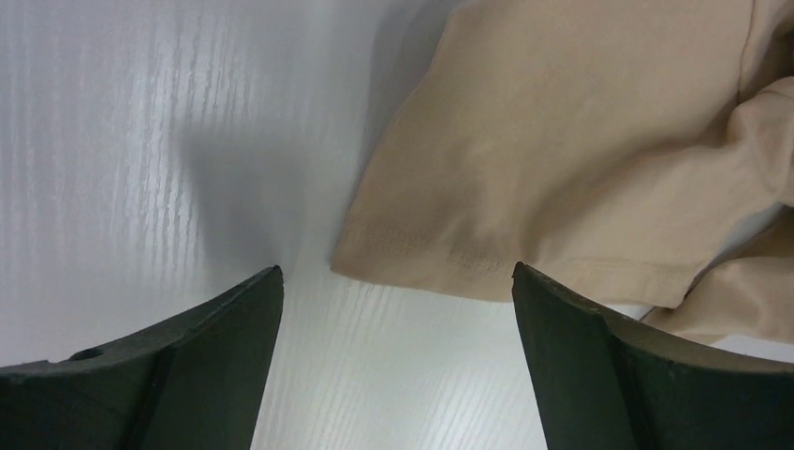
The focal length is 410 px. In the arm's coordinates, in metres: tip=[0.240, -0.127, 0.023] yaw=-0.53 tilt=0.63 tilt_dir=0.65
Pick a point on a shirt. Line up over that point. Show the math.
Shirt: pixel (562, 141)
Spot straight below the gripper: (389, 262)
Offset right in the image ≈ 0.071 m
Offset up in the image ≈ 0.046 m
Image right, in the arm's axes = (cos(yaw), sin(yaw)) = (cos(-0.53), sin(-0.53)) = (0.863, -0.506)
Image up, in the arm's axes = (-sin(yaw), cos(yaw)) = (0.506, 0.863)
Move = offset right · image right + offset up · image up = 0.071 · (0.863, -0.506) + 0.046 · (0.506, 0.863) = (0.085, 0.004) m
Goal = tip + move = (0.240, -0.127) + (0.085, 0.004) = (0.325, -0.123) m
Distance to move = √(0.085² + 0.004²) = 0.085 m
Lined up before moving (within 0.02 m)? 0.085 ≥ 0.02, so no
